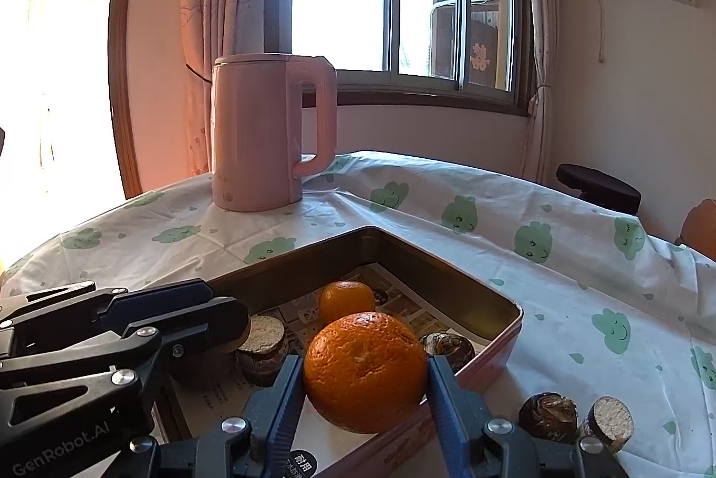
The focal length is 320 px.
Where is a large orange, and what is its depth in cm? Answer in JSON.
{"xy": [366, 362], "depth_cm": 10.2}
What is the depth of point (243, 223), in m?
0.38
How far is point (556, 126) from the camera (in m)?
1.88
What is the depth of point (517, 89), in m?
1.74
